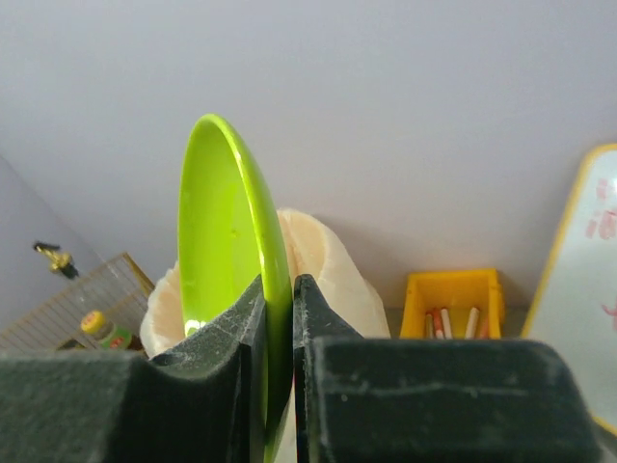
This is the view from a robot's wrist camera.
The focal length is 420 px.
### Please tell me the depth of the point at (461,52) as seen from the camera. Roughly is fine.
41 cm

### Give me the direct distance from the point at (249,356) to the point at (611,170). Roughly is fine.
47 cm

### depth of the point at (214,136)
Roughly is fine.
19 cm

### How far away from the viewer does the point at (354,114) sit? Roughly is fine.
49 cm

